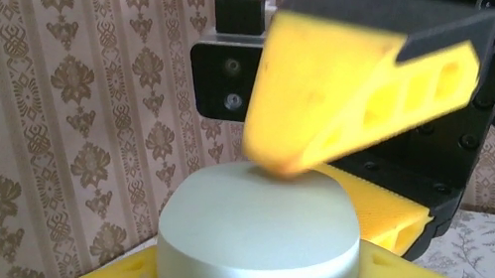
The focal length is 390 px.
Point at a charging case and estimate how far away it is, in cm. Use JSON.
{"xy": [258, 249], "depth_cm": 6.1}
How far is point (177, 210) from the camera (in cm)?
7.3
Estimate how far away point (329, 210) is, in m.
0.073
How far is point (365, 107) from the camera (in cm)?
8.2
